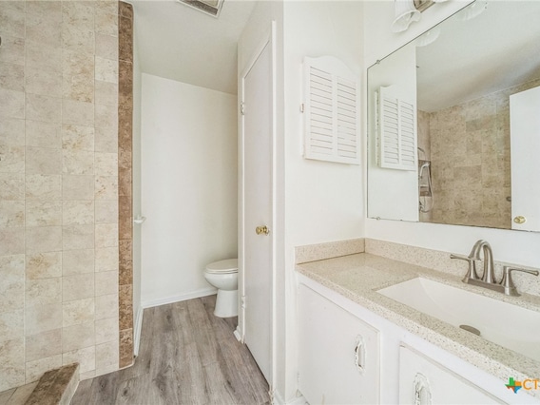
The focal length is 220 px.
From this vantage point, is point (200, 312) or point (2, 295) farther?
point (200, 312)

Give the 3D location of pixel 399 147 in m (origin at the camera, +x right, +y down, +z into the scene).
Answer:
(0.74, -0.31, 1.20)

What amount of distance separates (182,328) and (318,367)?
1431mm

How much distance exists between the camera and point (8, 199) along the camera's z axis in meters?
1.27

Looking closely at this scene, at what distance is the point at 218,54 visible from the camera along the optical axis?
2.03m

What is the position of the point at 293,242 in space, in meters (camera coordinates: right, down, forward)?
(0.13, 0.21, 1.14)

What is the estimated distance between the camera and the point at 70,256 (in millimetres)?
1391

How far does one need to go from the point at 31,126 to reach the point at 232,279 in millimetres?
1680

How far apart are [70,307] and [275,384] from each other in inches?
50.8

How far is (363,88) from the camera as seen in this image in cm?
137

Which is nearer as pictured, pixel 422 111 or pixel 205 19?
pixel 422 111

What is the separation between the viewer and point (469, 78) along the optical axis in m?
0.94

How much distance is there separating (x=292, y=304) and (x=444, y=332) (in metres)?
0.71

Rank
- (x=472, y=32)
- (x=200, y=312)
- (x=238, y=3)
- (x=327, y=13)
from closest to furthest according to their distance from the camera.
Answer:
(x=472, y=32), (x=327, y=13), (x=238, y=3), (x=200, y=312)

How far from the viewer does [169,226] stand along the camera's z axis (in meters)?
2.48

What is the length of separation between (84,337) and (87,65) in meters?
1.68

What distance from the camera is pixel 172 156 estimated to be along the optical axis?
248 cm

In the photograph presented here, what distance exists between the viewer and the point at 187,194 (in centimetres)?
257

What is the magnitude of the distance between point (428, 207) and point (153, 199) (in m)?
2.43

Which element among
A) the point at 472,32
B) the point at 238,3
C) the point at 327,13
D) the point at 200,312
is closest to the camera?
the point at 472,32

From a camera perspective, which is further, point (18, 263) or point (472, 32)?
point (18, 263)

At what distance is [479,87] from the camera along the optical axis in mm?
891

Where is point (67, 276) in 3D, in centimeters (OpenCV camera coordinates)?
(-120, 44, 139)
